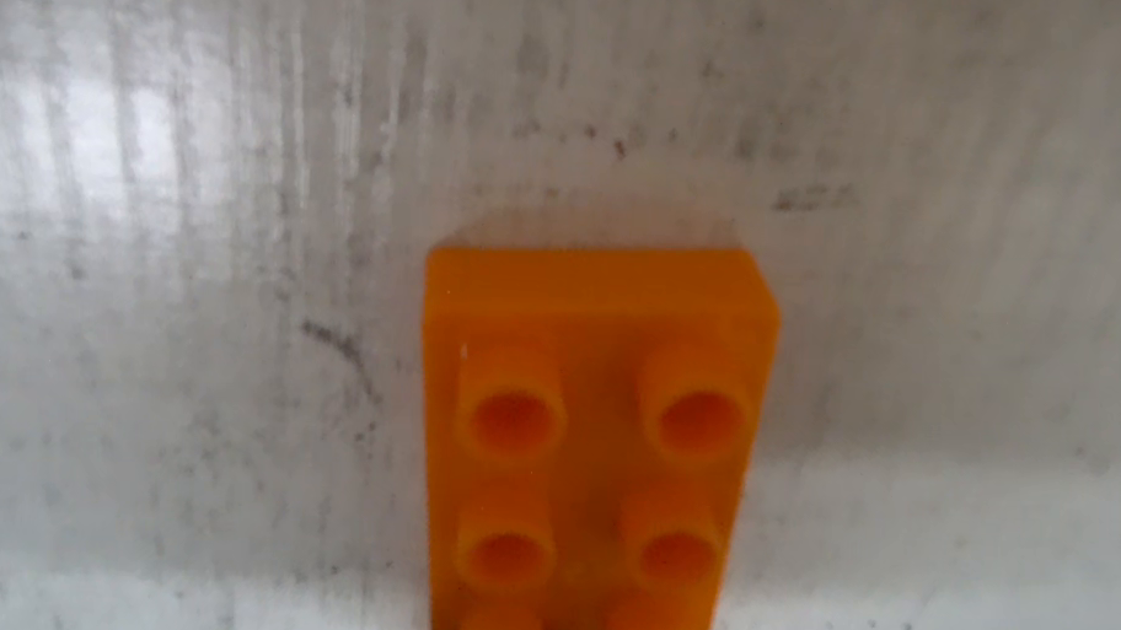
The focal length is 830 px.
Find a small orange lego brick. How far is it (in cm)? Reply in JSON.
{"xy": [596, 360], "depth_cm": 7.5}
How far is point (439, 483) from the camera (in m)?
0.081
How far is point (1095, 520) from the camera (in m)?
0.108
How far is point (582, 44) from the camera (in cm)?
7.5
